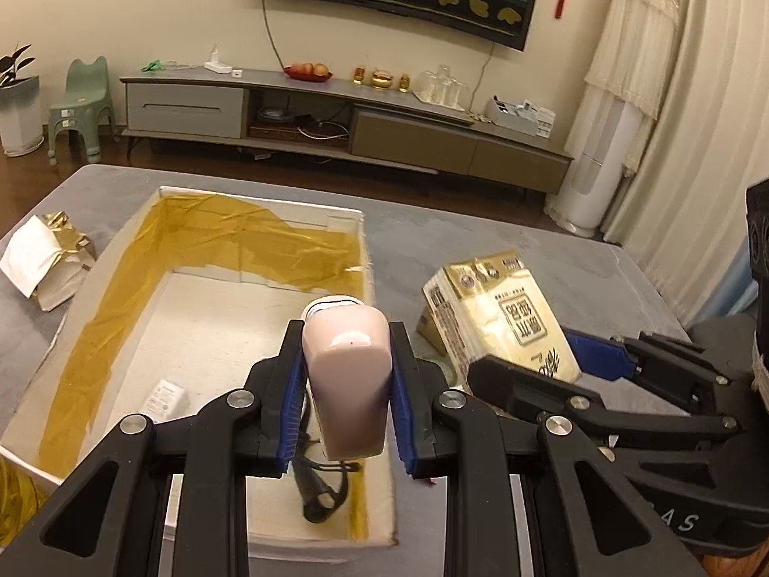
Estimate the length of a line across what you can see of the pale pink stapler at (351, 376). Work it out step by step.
True size: about 2.3 cm
Edges: (308, 381), (393, 373)
Size in pixels = sqrt((393 - 308)^2 + (381 - 373)^2) = 85 px
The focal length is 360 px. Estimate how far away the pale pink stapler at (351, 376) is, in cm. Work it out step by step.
Distance from the camera = focal length * true size / size in pixels = 360 * 2.3 / 85 = 9.7 cm
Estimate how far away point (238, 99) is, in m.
1.43
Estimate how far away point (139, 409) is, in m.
0.26
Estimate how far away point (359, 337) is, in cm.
9.1
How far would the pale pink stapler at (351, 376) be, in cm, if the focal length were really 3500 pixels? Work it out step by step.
Distance from the camera = focal length * true size / size in pixels = 3500 * 2.3 / 85 = 94.7 cm
